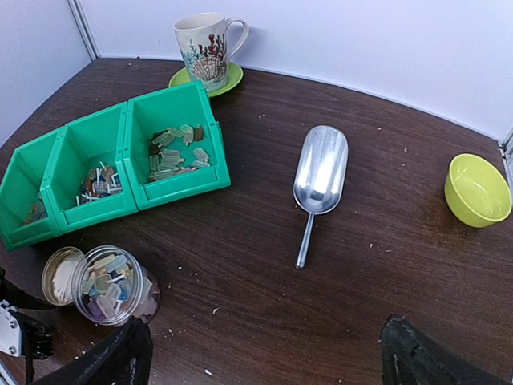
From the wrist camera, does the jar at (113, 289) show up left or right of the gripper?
It's left for the jar at (113, 289).

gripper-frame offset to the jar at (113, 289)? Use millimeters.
You'd move 153 mm left, 102 mm down and 116 mm forward.

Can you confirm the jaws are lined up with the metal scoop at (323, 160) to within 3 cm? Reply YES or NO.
NO.

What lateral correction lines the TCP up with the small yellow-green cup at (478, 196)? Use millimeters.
Around 325 mm right.

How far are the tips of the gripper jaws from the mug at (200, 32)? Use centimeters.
44.1 cm from the fingertips.

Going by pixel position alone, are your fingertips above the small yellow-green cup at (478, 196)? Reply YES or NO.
NO.

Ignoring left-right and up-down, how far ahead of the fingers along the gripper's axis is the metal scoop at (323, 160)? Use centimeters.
Something like 24.0 cm.

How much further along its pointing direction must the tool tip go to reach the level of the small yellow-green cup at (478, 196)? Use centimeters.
Around 22.7 cm forward.

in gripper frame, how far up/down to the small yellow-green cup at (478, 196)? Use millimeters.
Go 48 mm down.

